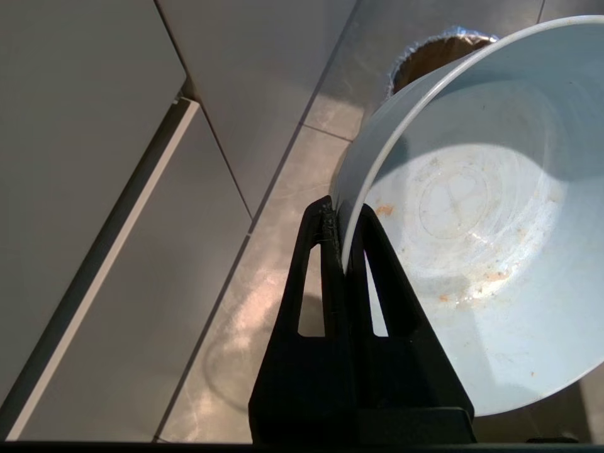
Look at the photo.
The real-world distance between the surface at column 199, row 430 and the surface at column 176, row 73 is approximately 0.565 meters.
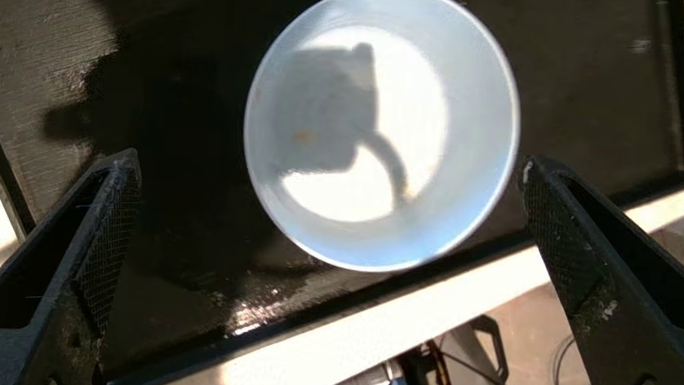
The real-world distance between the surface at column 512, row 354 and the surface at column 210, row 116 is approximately 1.247 meters.
